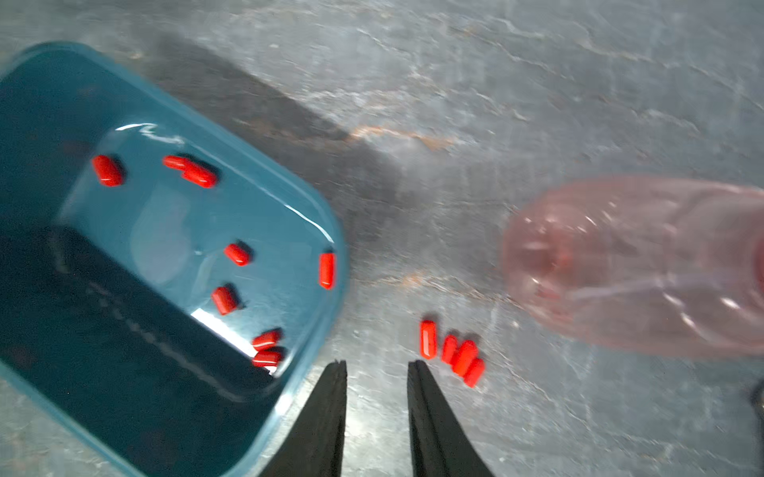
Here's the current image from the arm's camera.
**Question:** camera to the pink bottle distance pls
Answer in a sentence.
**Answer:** The distance from the camera to the pink bottle is 0.187 m.

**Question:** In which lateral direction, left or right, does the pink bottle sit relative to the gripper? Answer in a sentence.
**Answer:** The pink bottle is positioned to the gripper's right.

